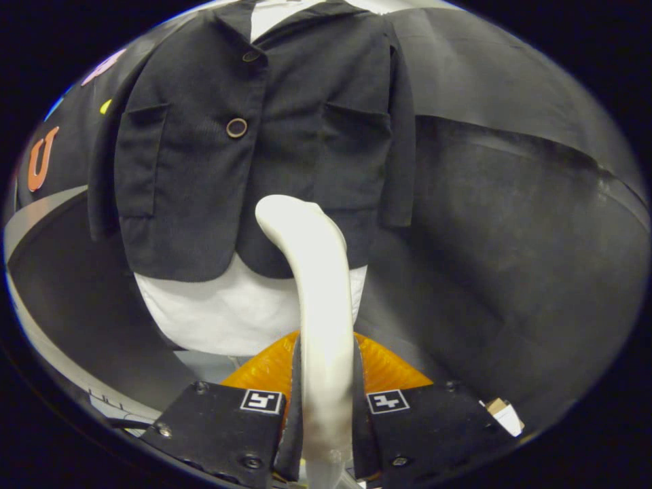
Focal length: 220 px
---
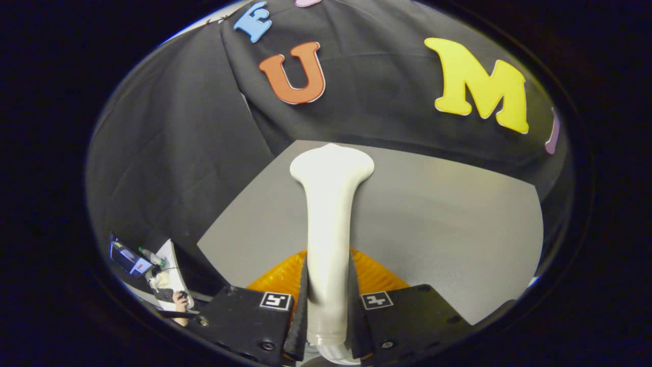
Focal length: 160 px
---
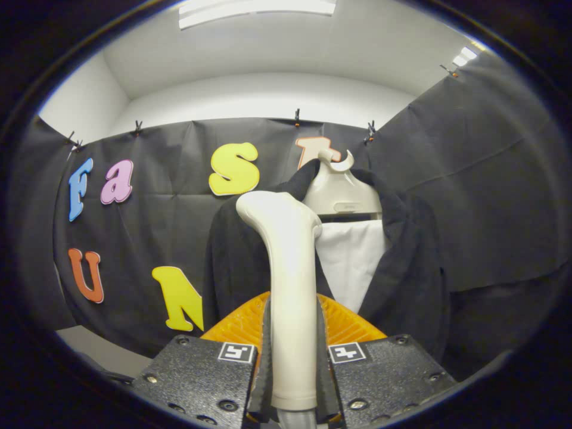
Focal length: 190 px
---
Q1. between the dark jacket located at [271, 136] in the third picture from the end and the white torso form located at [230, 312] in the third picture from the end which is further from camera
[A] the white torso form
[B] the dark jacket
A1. [A] the white torso form

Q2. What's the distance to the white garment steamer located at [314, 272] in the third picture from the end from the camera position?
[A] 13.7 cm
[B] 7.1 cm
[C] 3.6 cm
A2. [A] 13.7 cm

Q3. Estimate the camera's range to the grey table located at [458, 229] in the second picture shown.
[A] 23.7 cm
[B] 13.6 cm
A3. [B] 13.6 cm

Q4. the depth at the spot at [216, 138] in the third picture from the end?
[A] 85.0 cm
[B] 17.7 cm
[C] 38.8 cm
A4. [B] 17.7 cm

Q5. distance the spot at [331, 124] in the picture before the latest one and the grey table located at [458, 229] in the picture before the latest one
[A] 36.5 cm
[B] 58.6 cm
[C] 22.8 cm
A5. [B] 58.6 cm

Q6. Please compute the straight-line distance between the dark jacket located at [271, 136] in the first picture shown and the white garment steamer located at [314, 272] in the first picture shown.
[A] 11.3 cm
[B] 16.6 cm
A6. [B] 16.6 cm

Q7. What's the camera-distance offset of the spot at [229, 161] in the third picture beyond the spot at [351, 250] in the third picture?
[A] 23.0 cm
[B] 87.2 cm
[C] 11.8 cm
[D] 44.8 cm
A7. [D] 44.8 cm

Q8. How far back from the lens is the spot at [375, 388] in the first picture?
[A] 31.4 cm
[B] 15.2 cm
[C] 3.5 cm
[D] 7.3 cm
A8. [D] 7.3 cm

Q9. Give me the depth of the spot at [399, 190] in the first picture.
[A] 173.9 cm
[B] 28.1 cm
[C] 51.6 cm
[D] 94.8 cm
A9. [B] 28.1 cm

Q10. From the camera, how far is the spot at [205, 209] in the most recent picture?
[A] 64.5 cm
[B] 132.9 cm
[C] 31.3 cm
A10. [A] 64.5 cm

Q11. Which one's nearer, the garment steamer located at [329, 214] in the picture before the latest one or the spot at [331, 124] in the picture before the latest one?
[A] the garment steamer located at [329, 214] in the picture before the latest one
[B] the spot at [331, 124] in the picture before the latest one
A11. [A] the garment steamer located at [329, 214] in the picture before the latest one

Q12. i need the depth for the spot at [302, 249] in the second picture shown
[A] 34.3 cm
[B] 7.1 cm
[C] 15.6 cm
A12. [C] 15.6 cm

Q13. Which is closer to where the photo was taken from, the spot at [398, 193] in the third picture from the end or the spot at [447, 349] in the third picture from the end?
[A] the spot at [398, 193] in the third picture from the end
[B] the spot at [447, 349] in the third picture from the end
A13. [A] the spot at [398, 193] in the third picture from the end

